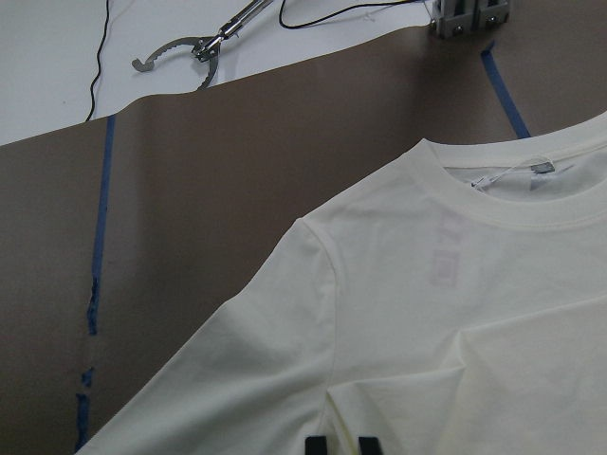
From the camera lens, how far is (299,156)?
41.7cm

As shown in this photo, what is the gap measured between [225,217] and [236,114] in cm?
12.4

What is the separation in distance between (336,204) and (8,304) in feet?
1.054

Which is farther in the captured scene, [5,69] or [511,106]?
[5,69]

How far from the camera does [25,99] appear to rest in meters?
0.729

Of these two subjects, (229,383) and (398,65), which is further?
(398,65)

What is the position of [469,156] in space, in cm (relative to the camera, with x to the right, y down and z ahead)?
(14.2, -5.9, 37.6)

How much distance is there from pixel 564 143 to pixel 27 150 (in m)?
0.555

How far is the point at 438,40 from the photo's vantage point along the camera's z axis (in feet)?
1.454

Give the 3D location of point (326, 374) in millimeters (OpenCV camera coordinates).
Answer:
(16, 108, 318)

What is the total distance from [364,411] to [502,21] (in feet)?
1.264

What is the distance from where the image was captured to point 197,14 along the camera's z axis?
28.94 inches

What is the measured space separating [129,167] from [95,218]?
0.064m

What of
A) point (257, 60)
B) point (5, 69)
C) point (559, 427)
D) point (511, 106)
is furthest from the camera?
point (5, 69)

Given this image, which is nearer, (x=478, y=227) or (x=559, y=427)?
(x=559, y=427)

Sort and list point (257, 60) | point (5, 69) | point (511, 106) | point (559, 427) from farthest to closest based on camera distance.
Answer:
point (5, 69)
point (257, 60)
point (511, 106)
point (559, 427)

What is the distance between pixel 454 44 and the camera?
1.435 ft

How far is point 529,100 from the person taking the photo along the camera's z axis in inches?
15.35

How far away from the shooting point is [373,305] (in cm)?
33.4

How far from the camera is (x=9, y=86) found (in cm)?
75.4

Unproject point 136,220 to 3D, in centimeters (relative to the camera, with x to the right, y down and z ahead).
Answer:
(-16.3, -0.6, 42.4)

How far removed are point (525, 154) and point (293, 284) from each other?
0.221 m

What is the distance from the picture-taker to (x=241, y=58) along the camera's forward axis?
25.99 inches
